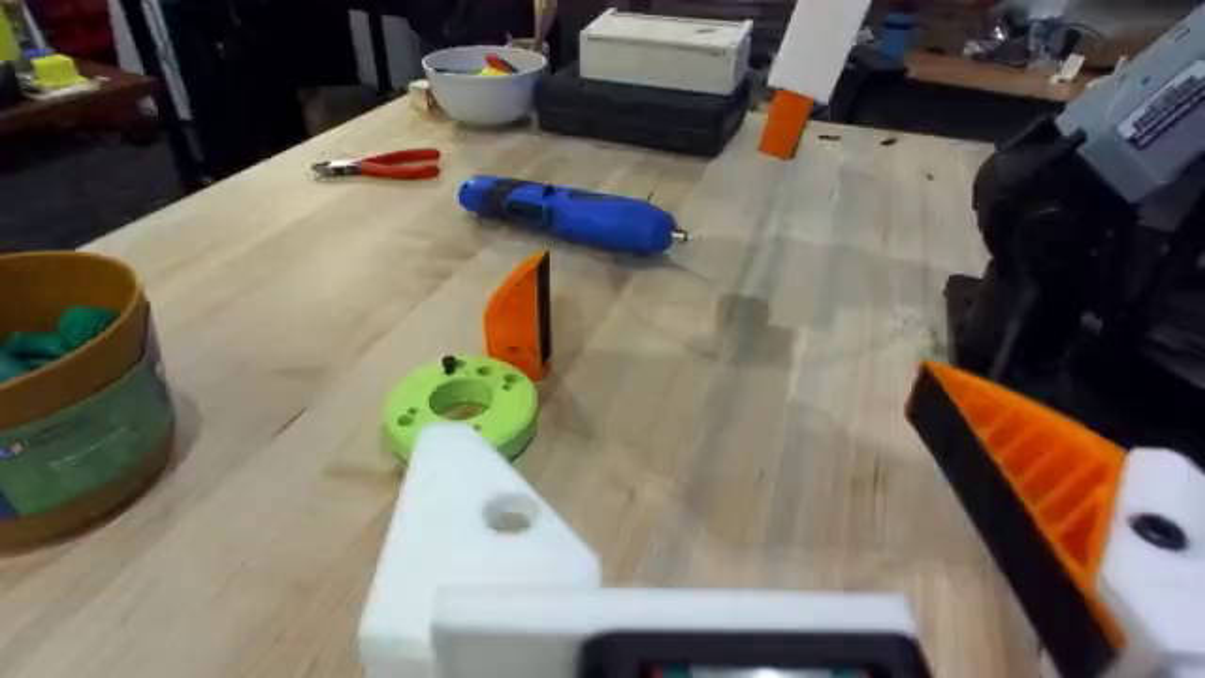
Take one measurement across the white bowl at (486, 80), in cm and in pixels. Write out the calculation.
True span ≈ 12.4 cm
Edge pixels: (430, 86), (535, 86)
Span in pixels = 535 - 430 = 105 px
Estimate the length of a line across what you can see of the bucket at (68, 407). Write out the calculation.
True span ≈ 14.7 cm
Edge pixels: (88, 253), (88, 526)
Span in pixels = 526 - 253 = 273 px
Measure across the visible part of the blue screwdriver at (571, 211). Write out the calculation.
True span ≈ 4.4 cm
Edge pixels: (567, 239), (576, 189)
Span in pixels = √((576 - 567)² + (239 - 189)²) = 51 px
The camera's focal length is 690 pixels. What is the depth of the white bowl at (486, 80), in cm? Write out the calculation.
Depth = focal length × true span / span in pixels = 690 × 12.4 / 105 = 81.5 cm
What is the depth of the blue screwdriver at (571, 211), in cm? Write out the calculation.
Depth = focal length × true span / span in pixels = 690 × 4.4 / 51 = 59.5 cm
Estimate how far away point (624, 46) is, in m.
0.790
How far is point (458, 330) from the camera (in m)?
0.497
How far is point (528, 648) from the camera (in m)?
0.098
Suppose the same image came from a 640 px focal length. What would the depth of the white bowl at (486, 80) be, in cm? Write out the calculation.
Depth = focal length × true span / span in pixels = 640 × 12.4 / 105 = 75.6 cm
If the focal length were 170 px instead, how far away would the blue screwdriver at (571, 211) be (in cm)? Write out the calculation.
Depth = focal length × true span / span in pixels = 170 × 4.4 / 51 = 14.7 cm
